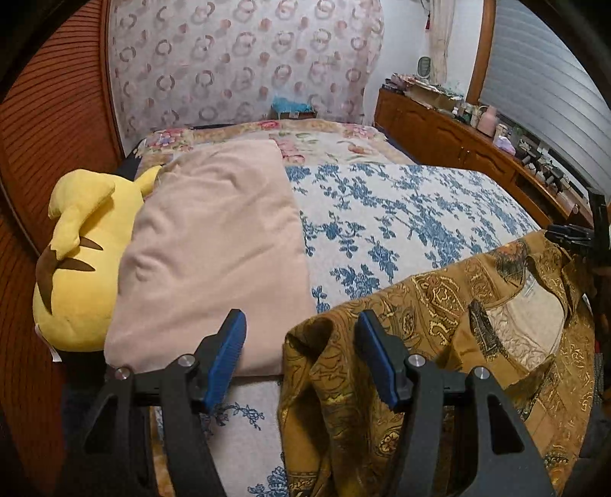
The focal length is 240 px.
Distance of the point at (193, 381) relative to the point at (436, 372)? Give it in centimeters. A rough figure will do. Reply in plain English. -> Looks like 8 centimetres.
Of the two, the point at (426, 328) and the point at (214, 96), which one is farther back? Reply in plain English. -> The point at (214, 96) is further.
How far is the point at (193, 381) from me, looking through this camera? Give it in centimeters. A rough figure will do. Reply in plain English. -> Depth: 6 centimetres.
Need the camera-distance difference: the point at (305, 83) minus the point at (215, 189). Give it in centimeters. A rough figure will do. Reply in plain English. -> Approximately 139 centimetres.
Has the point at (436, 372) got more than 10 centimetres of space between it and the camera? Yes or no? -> no
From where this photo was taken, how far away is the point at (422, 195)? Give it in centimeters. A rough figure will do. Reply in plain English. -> I'd say 31 centimetres.
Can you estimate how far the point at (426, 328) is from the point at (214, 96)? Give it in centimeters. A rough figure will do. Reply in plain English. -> ~201 centimetres
